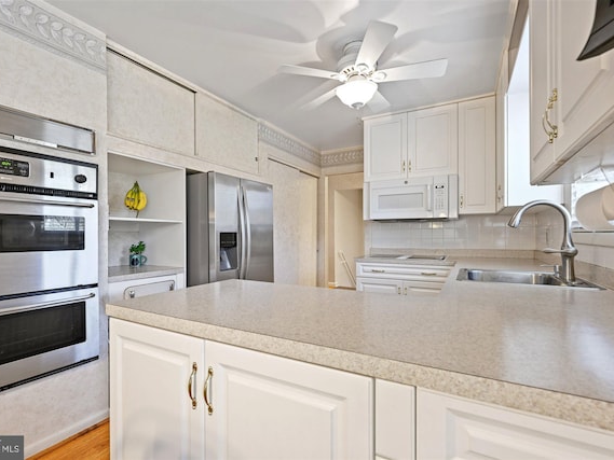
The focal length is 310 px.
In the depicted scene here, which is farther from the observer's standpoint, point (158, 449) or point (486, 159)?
point (486, 159)

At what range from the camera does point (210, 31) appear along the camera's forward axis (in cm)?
197

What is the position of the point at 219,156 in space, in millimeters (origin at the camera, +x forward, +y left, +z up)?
(2884, 831, 693)

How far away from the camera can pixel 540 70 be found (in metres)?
1.15

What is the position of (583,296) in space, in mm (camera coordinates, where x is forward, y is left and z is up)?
(1202, -1032, -251)

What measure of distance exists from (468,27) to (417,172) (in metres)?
1.44

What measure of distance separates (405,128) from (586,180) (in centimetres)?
195

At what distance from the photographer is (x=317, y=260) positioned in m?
4.96

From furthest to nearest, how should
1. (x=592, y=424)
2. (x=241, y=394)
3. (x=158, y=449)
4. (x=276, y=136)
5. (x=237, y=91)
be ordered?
1. (x=276, y=136)
2. (x=237, y=91)
3. (x=158, y=449)
4. (x=241, y=394)
5. (x=592, y=424)

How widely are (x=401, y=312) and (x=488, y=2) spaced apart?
1876 mm

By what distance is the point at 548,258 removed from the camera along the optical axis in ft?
8.25

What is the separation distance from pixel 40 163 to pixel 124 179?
106 cm

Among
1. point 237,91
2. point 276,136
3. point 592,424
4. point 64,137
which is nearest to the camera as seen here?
point 592,424

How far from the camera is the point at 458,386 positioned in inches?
21.0

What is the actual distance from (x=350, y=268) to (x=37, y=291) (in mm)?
4126

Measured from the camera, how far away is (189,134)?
2.57m

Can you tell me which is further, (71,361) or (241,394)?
(71,361)

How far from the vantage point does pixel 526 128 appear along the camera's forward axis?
2.24 m

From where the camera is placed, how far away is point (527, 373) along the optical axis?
0.53 meters

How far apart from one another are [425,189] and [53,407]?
3318 millimetres

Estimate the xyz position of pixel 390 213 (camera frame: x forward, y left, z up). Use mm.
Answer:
(3323, -876, 172)

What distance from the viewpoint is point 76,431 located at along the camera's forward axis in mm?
1732

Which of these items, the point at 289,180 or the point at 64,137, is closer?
the point at 64,137
